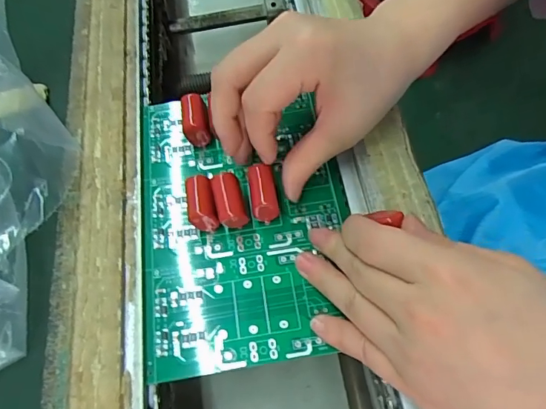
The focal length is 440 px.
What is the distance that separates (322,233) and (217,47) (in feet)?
1.048

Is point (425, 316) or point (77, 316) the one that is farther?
point (77, 316)

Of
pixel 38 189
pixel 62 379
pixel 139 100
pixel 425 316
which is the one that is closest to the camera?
pixel 425 316

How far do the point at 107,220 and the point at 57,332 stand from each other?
6.7 centimetres

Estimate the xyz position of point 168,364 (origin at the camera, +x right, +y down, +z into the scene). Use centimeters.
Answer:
(-5.5, 8.4, 23.2)

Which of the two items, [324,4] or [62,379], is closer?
[62,379]

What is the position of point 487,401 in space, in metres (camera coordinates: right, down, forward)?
(0.084, 0.077, 0.174)

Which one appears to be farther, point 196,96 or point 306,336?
point 196,96

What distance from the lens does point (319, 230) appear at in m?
0.256

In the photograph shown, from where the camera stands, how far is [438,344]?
0.179m

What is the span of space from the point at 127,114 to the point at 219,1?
10.87 inches

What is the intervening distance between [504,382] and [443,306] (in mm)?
35

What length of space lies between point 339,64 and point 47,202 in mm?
176

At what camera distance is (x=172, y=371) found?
0.231 meters

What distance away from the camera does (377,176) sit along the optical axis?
26.6 cm

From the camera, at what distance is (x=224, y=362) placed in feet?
0.761

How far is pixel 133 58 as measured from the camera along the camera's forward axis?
1.090 feet

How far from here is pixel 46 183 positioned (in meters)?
0.247

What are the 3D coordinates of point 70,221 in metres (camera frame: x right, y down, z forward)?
(-0.121, 0.010, 0.262)

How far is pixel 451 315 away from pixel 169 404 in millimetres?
169

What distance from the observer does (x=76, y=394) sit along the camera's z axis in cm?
21.9

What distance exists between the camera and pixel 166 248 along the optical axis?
0.867 ft

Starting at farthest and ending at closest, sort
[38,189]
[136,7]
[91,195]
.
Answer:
[136,7]
[91,195]
[38,189]
